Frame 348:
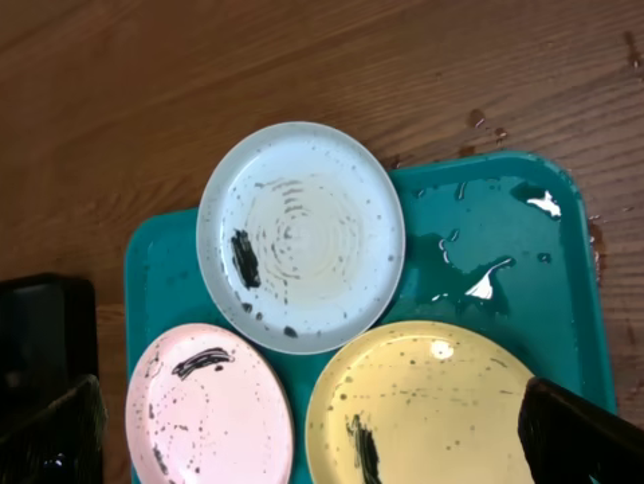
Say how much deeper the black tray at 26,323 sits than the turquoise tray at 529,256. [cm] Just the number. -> 21.7
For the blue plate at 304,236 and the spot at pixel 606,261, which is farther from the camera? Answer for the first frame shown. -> blue plate at 304,236
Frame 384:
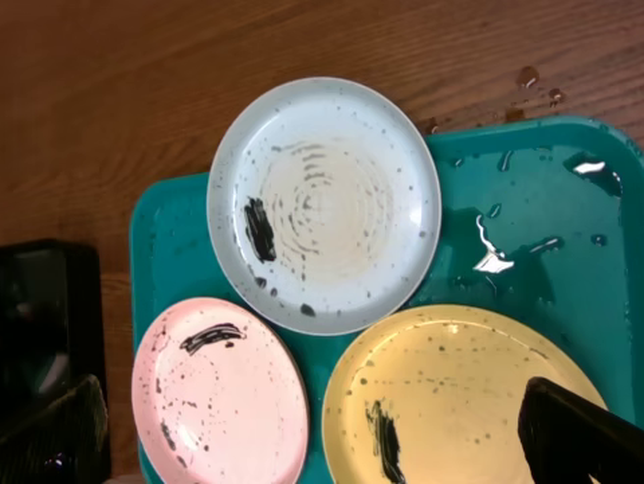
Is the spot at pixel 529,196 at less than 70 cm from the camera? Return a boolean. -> True
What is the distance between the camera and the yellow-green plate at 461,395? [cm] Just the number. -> 29.8
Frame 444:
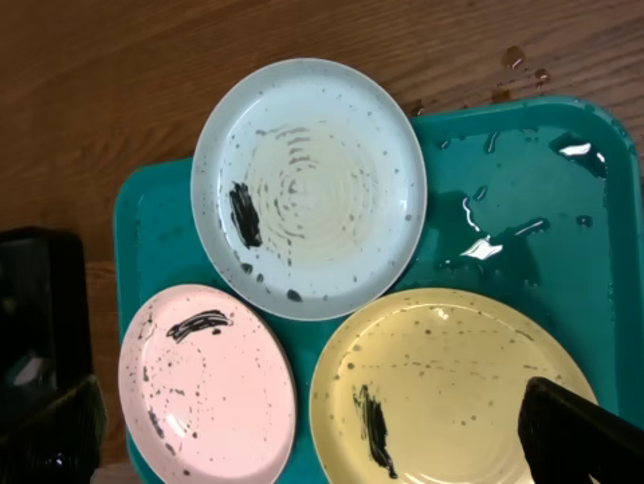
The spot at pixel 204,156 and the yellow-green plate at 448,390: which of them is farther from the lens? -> spot at pixel 204,156
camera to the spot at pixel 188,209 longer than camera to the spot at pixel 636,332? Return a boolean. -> True
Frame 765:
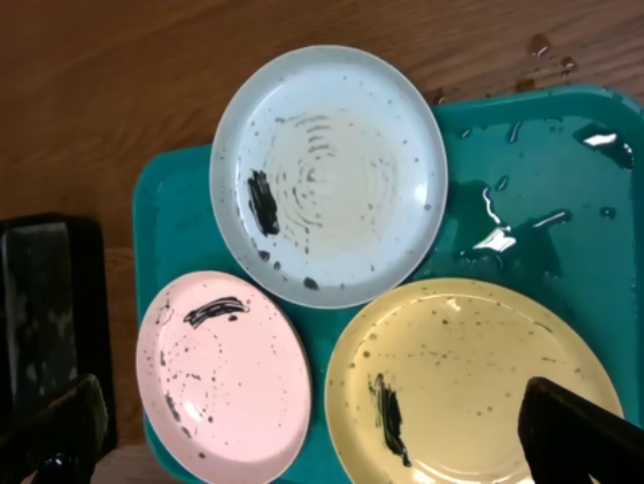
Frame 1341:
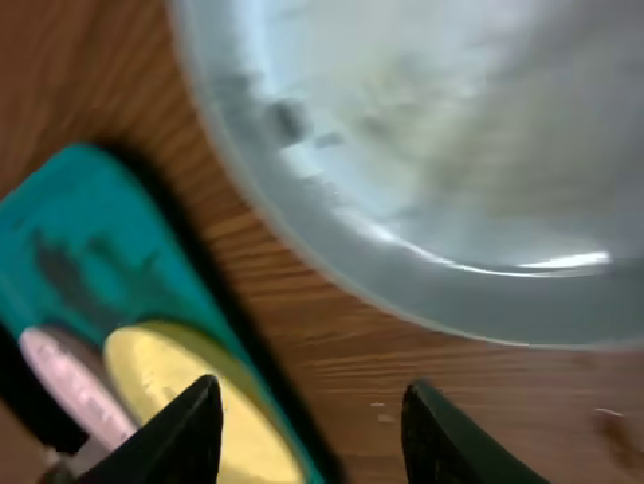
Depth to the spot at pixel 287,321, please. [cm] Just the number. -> 23.4
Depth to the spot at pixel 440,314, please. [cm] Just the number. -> 16.7
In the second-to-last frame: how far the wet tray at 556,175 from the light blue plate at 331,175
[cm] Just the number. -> 15.0
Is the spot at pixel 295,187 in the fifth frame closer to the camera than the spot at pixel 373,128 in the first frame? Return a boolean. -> True
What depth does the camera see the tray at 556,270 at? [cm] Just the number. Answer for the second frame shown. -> 27.9
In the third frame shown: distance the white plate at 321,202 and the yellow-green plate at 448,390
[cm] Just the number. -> 15.9
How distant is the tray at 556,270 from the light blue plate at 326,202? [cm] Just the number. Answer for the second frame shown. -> 16.2
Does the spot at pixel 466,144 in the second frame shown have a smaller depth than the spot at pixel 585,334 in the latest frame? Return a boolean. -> False
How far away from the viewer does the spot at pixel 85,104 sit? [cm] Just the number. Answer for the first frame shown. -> 52.1
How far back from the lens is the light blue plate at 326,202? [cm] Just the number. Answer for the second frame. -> 33.2
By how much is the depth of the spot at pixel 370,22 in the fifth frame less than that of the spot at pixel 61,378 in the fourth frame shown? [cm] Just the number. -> 35.7
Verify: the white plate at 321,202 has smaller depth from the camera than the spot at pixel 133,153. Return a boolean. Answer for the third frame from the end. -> True
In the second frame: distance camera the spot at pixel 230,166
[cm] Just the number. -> 35.3
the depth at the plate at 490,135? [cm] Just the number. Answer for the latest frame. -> 13.0
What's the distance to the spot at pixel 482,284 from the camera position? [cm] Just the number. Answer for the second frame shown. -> 29.7
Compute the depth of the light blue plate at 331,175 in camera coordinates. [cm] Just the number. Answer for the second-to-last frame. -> 32.6
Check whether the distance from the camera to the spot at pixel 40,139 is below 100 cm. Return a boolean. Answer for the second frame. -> True
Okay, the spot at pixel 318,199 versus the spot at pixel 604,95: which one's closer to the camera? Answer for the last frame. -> spot at pixel 604,95
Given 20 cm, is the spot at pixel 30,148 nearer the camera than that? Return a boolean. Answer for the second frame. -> False
